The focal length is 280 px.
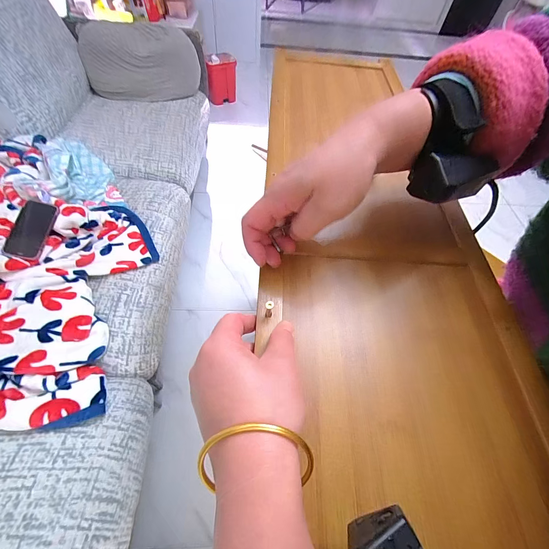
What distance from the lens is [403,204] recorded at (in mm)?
327

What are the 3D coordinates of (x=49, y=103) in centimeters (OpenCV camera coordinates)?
(-88.3, -67.3, 110.0)

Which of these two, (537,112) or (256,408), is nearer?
(256,408)

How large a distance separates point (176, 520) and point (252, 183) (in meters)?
1.93

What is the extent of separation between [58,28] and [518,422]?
184.6cm

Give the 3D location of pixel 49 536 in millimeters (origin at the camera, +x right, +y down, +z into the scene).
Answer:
(-409, 477, 510)

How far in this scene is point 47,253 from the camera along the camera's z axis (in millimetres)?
761

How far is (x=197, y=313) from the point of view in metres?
1.28

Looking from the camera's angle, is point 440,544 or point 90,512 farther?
point 90,512

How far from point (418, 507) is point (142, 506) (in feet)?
3.40

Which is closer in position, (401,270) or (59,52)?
(401,270)

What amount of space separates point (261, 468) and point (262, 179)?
211.9 centimetres

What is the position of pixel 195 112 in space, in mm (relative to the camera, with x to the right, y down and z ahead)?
(-400, -824, 1425)

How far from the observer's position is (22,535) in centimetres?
50.3

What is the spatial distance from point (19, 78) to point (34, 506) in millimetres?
1329

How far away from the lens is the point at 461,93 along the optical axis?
0.674ft

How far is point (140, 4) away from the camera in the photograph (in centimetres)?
190.8

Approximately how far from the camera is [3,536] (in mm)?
498

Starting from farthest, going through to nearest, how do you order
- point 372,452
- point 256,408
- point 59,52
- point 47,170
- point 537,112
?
point 59,52
point 47,170
point 537,112
point 372,452
point 256,408

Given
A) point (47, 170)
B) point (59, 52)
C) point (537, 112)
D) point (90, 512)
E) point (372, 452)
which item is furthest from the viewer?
point (59, 52)

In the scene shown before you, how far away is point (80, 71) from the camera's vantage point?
1.25 m

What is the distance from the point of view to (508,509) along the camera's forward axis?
180mm

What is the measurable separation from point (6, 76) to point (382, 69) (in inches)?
49.44
